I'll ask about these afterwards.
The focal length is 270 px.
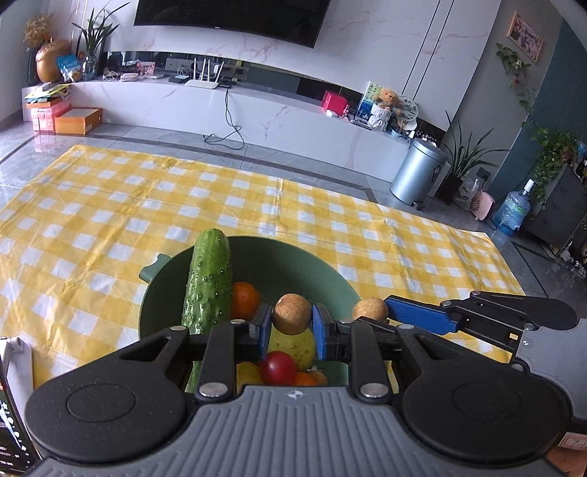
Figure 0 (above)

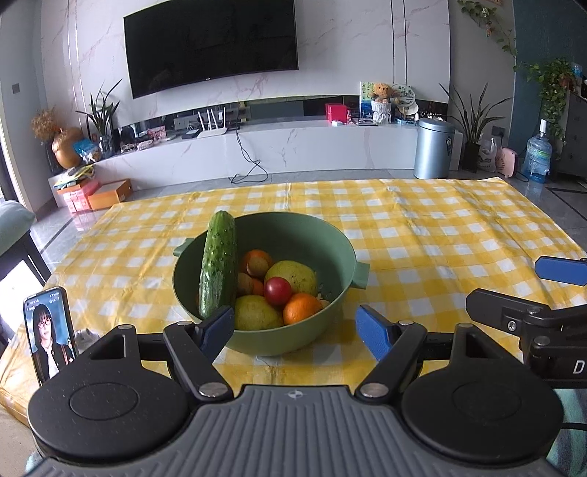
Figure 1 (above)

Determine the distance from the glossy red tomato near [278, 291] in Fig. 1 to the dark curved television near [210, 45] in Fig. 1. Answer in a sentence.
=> They're about 183.7 centimetres apart.
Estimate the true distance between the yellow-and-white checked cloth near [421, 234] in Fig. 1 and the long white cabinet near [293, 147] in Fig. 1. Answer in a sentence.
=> I'd say 141.2 centimetres.
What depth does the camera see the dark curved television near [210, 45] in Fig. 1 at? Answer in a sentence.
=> I'd estimate 138.1 centimetres.
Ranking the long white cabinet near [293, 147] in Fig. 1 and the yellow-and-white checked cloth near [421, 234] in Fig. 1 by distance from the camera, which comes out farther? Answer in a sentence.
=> The farther one is the long white cabinet.
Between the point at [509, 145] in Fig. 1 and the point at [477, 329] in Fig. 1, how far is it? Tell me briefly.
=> Just about 279.2 centimetres.
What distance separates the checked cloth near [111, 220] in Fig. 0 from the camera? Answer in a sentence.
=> Its depth is about 33.2 centimetres.
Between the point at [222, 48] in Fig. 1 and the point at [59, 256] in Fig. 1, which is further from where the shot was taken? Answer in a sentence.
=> I think the point at [222, 48] in Fig. 1.
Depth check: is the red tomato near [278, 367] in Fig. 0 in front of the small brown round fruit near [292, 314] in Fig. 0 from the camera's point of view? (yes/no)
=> no
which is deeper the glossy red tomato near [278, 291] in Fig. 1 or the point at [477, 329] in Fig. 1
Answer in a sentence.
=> The glossy red tomato near [278, 291] in Fig. 1 is more distant.
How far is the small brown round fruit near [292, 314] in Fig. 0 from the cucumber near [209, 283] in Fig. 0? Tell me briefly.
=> Estimated: 7.8 centimetres.
